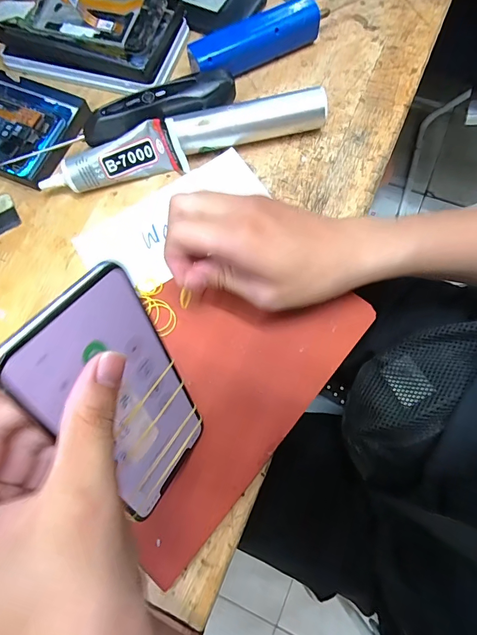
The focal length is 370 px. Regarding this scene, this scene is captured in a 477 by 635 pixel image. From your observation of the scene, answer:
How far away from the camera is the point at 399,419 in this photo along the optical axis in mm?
323

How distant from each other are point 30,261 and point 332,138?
301 millimetres

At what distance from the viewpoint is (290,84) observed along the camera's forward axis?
377 millimetres

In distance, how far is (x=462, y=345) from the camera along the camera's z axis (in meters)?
0.335

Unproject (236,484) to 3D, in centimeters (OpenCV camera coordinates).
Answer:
(-0.1, 11.8, 26.6)

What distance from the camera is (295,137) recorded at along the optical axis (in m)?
0.353

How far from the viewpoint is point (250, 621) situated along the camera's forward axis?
2.824ft

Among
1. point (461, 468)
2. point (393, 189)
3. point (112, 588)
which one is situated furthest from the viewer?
point (393, 189)

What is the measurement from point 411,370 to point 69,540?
305 millimetres

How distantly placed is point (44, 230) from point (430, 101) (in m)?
1.384

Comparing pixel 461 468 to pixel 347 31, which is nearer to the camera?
pixel 461 468

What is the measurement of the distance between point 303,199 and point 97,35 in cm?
26.1

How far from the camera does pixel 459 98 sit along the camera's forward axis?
46.23 inches

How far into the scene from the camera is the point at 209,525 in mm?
263

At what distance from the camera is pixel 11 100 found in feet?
1.221

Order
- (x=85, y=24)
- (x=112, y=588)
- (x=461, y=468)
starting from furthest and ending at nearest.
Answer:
(x=85, y=24) > (x=461, y=468) > (x=112, y=588)

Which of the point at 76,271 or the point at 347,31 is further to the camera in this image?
the point at 347,31

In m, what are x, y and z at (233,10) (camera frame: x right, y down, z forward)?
(-0.005, -0.329, 0.397)

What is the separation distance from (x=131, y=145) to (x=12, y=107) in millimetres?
150

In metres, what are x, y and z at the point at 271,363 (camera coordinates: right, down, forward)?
(0.025, 0.035, 0.288)

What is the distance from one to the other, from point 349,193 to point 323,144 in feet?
0.190

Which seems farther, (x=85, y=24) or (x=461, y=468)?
(x=85, y=24)

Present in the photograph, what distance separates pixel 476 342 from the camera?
328 mm
